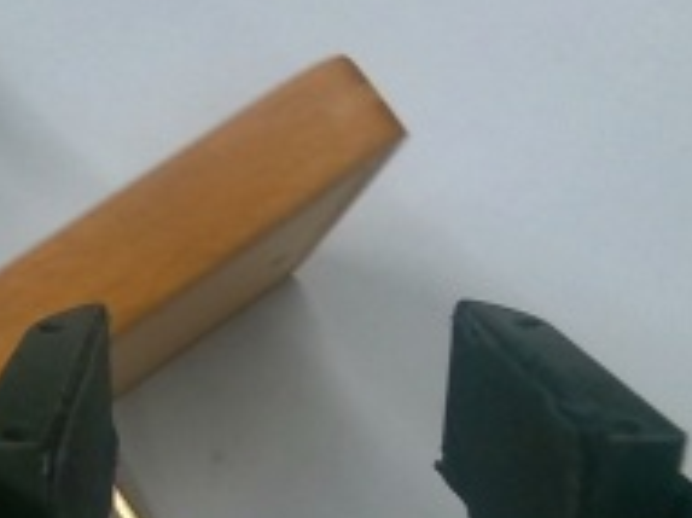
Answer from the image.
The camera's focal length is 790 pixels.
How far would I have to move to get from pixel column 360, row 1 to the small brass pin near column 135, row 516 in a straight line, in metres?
0.218 metres.
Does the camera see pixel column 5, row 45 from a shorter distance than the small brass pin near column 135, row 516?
No.
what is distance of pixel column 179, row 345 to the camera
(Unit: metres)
0.215 metres.
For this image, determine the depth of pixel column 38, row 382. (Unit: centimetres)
7.5 centimetres.
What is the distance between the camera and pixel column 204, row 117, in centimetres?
29.7 centimetres.
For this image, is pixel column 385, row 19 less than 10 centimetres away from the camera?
No.
